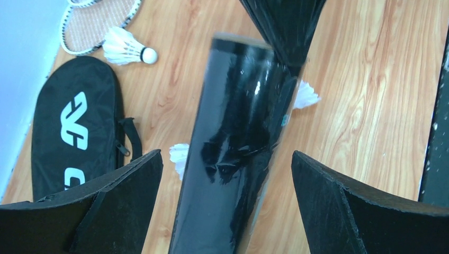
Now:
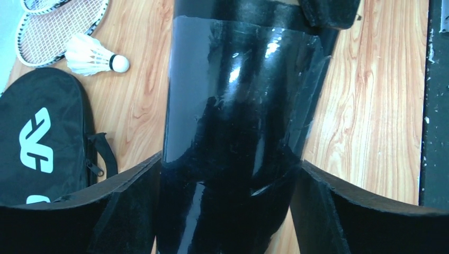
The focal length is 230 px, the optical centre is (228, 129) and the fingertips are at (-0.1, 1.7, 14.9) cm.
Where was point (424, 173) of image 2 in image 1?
[426, 177]
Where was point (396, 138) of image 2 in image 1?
[402, 141]
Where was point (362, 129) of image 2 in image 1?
[369, 130]
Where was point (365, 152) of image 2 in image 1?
[370, 152]
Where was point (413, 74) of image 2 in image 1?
[427, 81]
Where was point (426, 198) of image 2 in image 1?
[425, 200]
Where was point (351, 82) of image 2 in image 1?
[363, 85]
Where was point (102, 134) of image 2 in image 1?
[131, 118]
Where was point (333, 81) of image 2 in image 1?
[346, 83]
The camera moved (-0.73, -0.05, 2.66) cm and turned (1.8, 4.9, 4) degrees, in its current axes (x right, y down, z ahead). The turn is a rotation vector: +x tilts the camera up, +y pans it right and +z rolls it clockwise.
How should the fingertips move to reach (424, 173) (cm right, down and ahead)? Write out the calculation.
Same point in image 1: (426, 177)
Lens distortion: small
Corrected for the turn = (426, 177) rotated by (-1.8, -4.9, -4) degrees = (398, 169)
Parallax in x = 398 − 424 = -26 px
Pixels from centre = 398 − 228 = 170 px
Depth = (focal length × move right − pixels from centre × move ahead) ÷ parallax = (230 × (-0.73) − 170 × 2.66) ÷ (-26) = (-167.9 − 452.2) ÷ (-26) = -620.1 ÷ (-26) = 23.9 cm
Right of the camera ≈ 20.7 cm
Down from the camera ≈ 4.7 cm
Offset = (right, down, depth) − fingertips = (20.7, 4.7, 23.9) − (-0.1, 1.7, 14.9) = (20.8, 3.0, 9.0) cm
Would the fingertips close on that exact spot? no
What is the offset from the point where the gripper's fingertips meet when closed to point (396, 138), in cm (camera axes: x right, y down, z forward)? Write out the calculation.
Same point in image 1: (402, 141)
Lens distortion: small
Corrected for the turn = (402, 141) rotated by (-1.8, -4.9, -4) degrees = (374, 137)
Parallax in x = 374 − 396 = -22 px
Pixels from centre = 374 − 228 = 146 px
Depth = (focal length × move right − pixels from centre × move ahead) ÷ parallax = (230 × (-0.73) − 146 × 2.66) ÷ (-22) = (-167.9 − 388.36) ÷ (-22) = -556.26 ÷ (-22) = 25.3 cm
Right of the camera ≈ 18.8 cm
Down from the camera ≈ 1.0 cm
Offset = (right, down, depth) − fingertips = (18.8, 1.0, 25.3) − (-0.1, 1.7, 14.9) = (18.9, -0.7, 10.4) cm
Would the fingertips close on that exact spot? no
